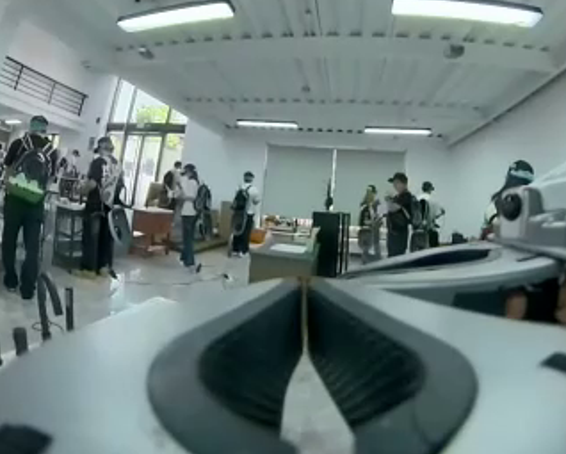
Which object, the point at x=280, y=262 or the point at x=330, y=232, has more distance to the camera?
the point at x=330, y=232
From where this photo was taken, how far away is the point at x=536, y=161?
7.9 ft
Depth-wise, the point at x=399, y=52 or the point at x=369, y=104: which comes first?
the point at x=399, y=52
camera to the point at x=121, y=260 distance pls
11.9 ft
Does the point at x=273, y=121 sit beyond the 6 ft mark from the camera?
yes
